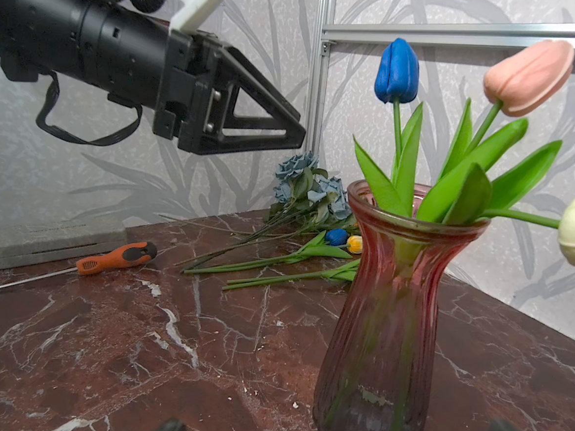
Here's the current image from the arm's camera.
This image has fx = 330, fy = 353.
Pushing the screwdriver seen at (132, 255) to the pink tulip seen at (526, 79) moves it, in depth from the camera, closer
Since the pink tulip seen at (526, 79) won't move, the vase seen at (375, 378) must go to the right in the image to meet it.
Vertical direction in the photo, the screwdriver seen at (132, 255) to the pink tulip seen at (526, 79): up.
Camera depth of the vase seen at (375, 378) relative to the screwdriver seen at (132, 255): closer.
Horizontal move in the image needed to bring the screwdriver seen at (132, 255) to the vase seen at (375, 378): right.
The vertical direction in the picture that takes the vase seen at (375, 378) to the screwdriver seen at (132, 255) is up.
